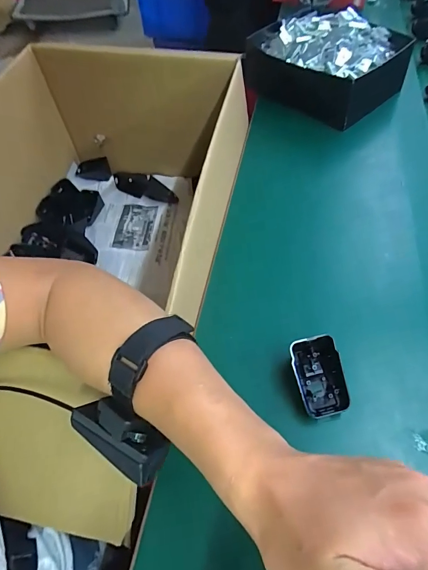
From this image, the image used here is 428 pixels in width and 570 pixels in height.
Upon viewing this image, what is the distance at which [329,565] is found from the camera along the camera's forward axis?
14.9 centimetres

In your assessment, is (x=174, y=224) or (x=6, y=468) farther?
(x=174, y=224)

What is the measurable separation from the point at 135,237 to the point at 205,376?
526 millimetres

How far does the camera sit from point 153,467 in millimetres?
257

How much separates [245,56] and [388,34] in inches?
9.99

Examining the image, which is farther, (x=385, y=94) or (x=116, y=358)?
(x=385, y=94)

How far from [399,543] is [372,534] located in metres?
0.010

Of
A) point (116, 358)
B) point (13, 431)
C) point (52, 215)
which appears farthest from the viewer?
point (52, 215)

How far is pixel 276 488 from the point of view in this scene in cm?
18.5

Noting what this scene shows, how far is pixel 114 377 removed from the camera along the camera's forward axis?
0.253 m

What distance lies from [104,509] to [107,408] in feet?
0.493

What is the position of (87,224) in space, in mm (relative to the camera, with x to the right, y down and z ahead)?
(-246, -121, 722)

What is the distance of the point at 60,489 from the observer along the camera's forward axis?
0.350 meters

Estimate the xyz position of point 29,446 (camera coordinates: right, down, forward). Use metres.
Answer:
(-0.160, 0.141, 0.338)

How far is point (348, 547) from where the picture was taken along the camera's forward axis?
151mm

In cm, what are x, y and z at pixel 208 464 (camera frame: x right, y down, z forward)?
(-0.3, 9.7, 20.6)

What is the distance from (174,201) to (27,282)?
0.492 meters

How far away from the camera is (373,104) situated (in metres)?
0.601

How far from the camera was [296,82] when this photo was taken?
573 mm

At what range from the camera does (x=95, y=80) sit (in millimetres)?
665

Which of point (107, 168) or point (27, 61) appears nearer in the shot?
point (27, 61)

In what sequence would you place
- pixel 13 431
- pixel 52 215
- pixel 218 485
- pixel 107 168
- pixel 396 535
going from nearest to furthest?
pixel 396 535 < pixel 218 485 < pixel 13 431 < pixel 52 215 < pixel 107 168

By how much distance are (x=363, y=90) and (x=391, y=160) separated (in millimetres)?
121
